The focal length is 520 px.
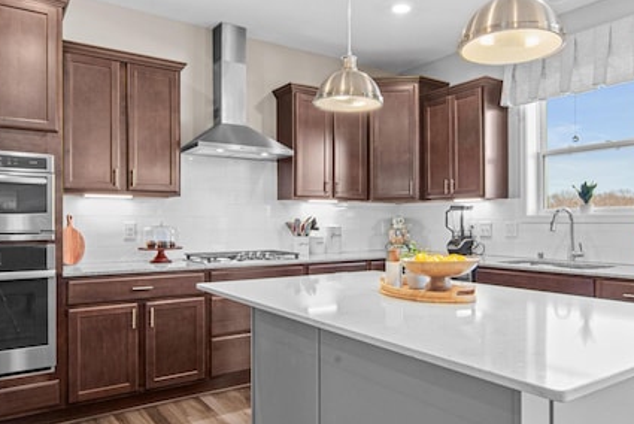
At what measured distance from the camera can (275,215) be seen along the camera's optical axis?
4.70 m

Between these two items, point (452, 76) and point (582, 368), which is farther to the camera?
point (452, 76)

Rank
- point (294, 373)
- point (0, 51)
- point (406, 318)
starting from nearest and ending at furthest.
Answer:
1. point (406, 318)
2. point (294, 373)
3. point (0, 51)

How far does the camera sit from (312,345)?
205 cm

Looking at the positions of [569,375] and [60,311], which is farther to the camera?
[60,311]

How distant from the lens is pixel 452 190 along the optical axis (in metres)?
4.47

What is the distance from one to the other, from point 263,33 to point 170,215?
5.67 feet

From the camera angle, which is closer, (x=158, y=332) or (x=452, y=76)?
(x=158, y=332)

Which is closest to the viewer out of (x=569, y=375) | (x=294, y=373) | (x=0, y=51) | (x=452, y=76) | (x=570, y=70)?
(x=569, y=375)

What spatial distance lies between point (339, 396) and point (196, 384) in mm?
2124

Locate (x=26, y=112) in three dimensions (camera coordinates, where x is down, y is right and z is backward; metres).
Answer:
(-0.57, -1.67, -3.18)

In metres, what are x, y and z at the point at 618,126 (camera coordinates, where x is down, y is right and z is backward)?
(-0.62, 2.19, -3.65)

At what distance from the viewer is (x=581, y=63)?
375cm

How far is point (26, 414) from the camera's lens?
3134mm

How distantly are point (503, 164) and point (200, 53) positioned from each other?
105 inches

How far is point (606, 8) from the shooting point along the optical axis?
3629 millimetres

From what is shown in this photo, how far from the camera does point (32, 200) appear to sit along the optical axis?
10.5 ft

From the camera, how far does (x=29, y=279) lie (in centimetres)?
316

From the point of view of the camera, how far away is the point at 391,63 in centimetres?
530

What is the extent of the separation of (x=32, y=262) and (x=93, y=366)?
2.41 feet

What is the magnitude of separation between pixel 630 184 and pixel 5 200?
4018 millimetres

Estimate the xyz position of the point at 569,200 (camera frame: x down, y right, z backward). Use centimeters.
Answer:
(-9, 199, -397)

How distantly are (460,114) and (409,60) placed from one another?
1.06m
